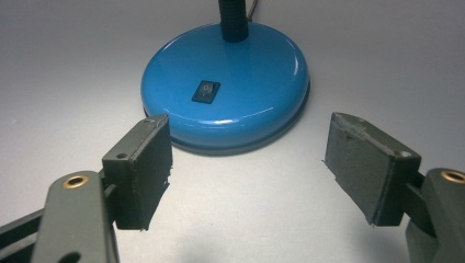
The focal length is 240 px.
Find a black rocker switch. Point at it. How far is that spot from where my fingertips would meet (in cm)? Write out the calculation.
Where the fingertips would meet: at (250, 149), depth ≈ 11.2 cm
Black rocker switch: at (206, 90), depth ≈ 17.2 cm
Forward = object depth − fingertip depth = 17.2 − 11.2 = 6.0 cm
Right of the fingertips ≈ -2.7 cm
Down from the fingertips ≈ -3.8 cm
Total distance = √(forward² + right² + down²) = √(6.0² + (-2.7)² + (-3.8)²) = 7.6 cm
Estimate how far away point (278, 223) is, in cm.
13.7
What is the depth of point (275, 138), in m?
0.170
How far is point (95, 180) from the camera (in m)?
0.066
